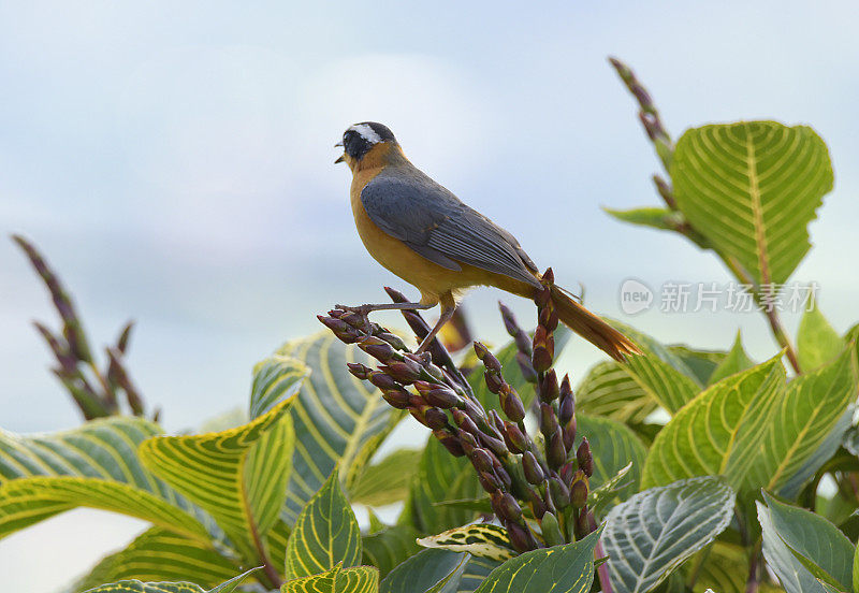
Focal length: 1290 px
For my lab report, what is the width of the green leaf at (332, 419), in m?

Close to 0.062 m.

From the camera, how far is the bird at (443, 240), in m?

Maybe 0.598 m.

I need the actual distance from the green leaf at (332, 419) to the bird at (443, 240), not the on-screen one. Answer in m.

About 0.196 m apart.

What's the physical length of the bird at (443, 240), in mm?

I'd guess 163 mm.

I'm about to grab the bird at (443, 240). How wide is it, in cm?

roughly 7.0 cm

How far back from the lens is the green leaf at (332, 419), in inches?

29.7 in, roughly.

